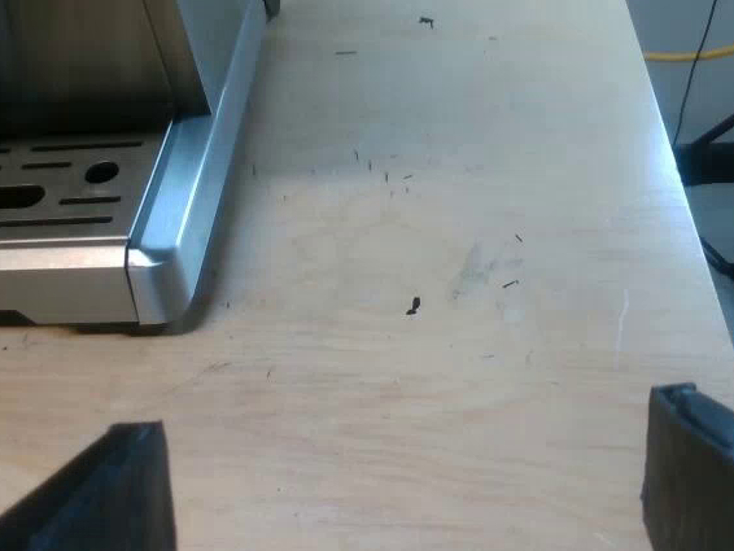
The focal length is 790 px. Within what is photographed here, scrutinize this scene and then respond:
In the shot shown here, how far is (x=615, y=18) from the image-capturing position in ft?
1.993

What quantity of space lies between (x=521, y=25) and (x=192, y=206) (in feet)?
1.050

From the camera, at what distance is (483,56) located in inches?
23.31

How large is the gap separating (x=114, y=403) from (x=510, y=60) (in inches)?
14.49

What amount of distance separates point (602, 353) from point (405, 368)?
0.332 feet

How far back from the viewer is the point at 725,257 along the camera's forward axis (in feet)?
4.604

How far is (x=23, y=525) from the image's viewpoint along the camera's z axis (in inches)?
3.00

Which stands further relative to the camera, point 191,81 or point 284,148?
point 284,148

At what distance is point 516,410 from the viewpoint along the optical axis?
0.386 meters

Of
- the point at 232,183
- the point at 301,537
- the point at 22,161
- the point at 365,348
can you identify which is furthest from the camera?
the point at 232,183

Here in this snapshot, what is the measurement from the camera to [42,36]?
0.452 metres

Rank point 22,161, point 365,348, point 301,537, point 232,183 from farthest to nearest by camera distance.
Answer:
point 232,183 → point 22,161 → point 365,348 → point 301,537

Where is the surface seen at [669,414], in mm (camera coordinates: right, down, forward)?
(38, 18, 99)

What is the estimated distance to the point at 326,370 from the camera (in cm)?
41.3

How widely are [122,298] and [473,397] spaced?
0.188 metres

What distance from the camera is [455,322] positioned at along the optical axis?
426 millimetres

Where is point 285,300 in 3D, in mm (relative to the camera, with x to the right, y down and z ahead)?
(-46, 14, 449)

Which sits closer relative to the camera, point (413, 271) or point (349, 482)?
point (349, 482)

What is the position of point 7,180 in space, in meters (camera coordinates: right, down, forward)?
(-0.200, -0.053, 0.453)

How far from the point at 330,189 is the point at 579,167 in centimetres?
15.9

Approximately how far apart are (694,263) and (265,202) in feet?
0.849

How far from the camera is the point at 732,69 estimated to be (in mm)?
1175
